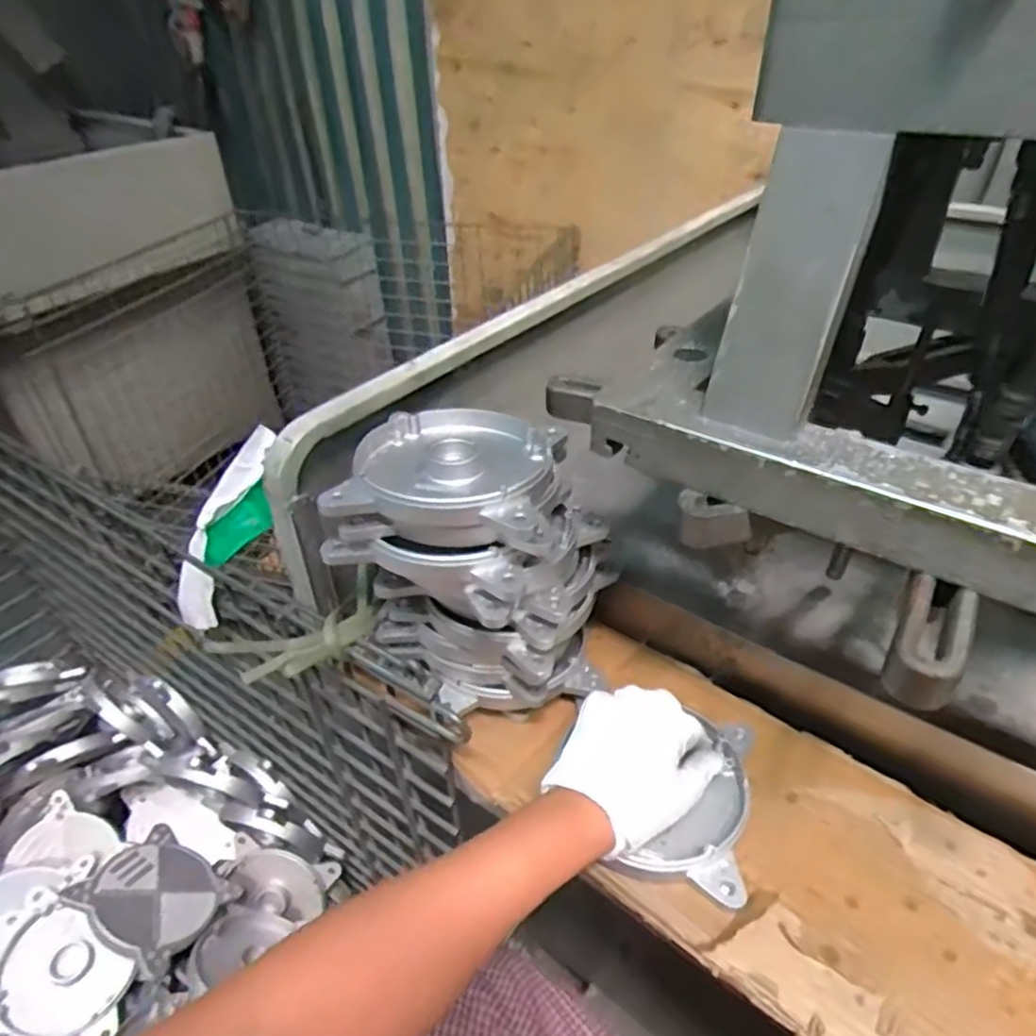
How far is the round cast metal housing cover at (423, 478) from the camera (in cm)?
49.3
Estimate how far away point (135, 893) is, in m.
0.787
